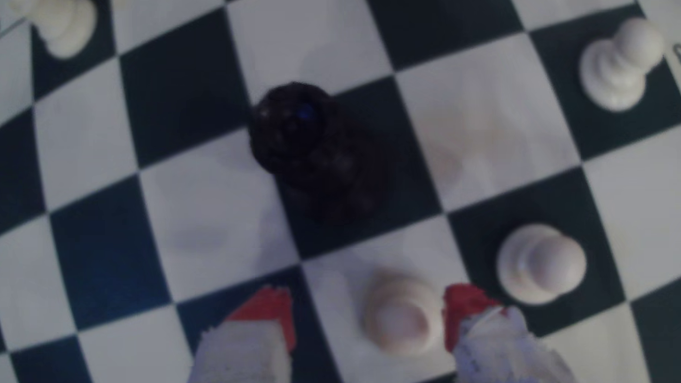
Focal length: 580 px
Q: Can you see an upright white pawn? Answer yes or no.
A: yes
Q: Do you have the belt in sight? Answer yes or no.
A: no
